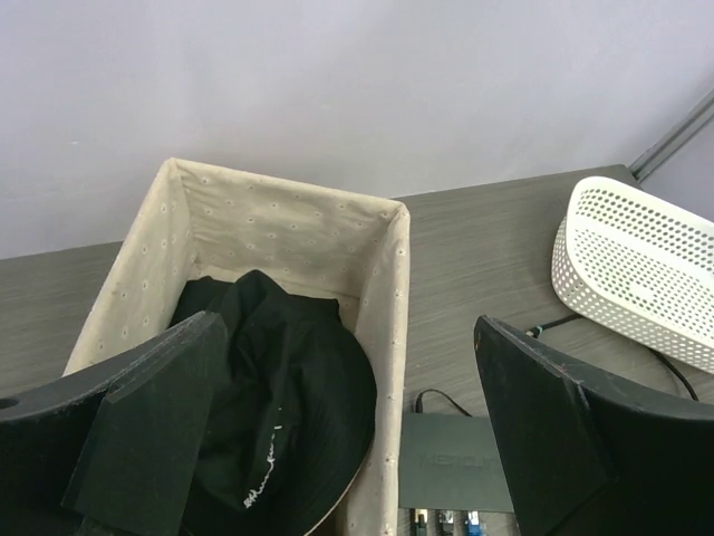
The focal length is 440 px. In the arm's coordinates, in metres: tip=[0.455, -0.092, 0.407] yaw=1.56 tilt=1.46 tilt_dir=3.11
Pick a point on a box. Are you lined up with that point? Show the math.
Box: pixel (209, 220)
Where the gripper would land if lowered vertically: (296, 462)
Error right in the image: about -0.115 m
Error up in the image: about 0.253 m
Image right, in the arm's axes = (cos(yaw), sin(yaw)) = (cos(1.56), sin(1.56)) = (0.011, 1.000)
Image up, in the arm's axes = (-sin(yaw), cos(yaw)) = (-1.000, 0.011)
Move = error right * image right + error up * image up = -0.115 * (0.011, 1.000) + 0.253 * (-1.000, 0.011) = (-0.254, -0.112) m
Goal = tip + move = (0.455, -0.092) + (-0.254, -0.112) = (0.201, -0.204) m
Distance to move = sqrt((-0.254)^2 + (-0.112)^2) = 0.278 m
Lined up (within 0.02 m)? 0.278 >= 0.02, so no
